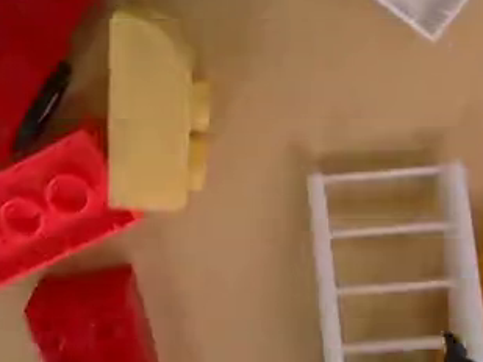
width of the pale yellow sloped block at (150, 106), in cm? 2.6
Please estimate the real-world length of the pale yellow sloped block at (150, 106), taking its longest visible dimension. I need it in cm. 5.0
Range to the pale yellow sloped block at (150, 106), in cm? 14.9
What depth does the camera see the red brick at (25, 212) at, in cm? 17.9
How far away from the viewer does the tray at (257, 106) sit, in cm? 18.1
